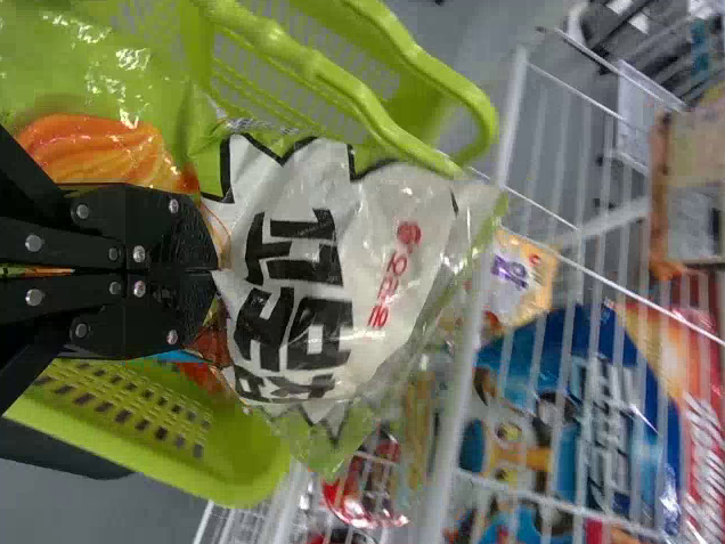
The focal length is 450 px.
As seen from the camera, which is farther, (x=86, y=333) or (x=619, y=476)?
(x=619, y=476)

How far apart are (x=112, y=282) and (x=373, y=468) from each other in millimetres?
526

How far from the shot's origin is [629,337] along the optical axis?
36.8 cm

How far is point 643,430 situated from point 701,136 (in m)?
0.242

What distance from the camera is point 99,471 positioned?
0.717m

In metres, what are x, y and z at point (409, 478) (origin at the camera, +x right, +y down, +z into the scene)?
(0.053, 0.230, 0.499)

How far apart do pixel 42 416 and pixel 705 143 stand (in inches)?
19.68

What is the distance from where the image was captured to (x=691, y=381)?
352 mm

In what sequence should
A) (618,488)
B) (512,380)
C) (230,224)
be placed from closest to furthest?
(230,224) → (618,488) → (512,380)

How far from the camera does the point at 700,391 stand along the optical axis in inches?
13.82

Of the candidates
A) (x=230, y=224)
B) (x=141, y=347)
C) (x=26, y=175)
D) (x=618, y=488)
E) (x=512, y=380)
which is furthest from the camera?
(x=512, y=380)

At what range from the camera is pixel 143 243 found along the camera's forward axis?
0.127 meters

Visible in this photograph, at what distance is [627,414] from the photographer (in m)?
0.354

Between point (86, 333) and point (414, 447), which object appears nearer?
point (86, 333)

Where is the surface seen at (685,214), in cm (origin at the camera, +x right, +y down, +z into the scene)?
(25.4, -4.5, 34.6)

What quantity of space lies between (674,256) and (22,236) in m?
0.399

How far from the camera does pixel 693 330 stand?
367 mm

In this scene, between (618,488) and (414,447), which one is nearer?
(618,488)

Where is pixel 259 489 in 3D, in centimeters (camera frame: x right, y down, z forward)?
(-6.3, 13.4, 27.5)

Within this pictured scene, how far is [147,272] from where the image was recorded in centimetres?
12.8

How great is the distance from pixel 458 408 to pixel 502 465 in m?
0.191

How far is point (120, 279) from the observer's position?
0.117m

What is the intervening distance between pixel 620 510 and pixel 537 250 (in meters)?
0.352
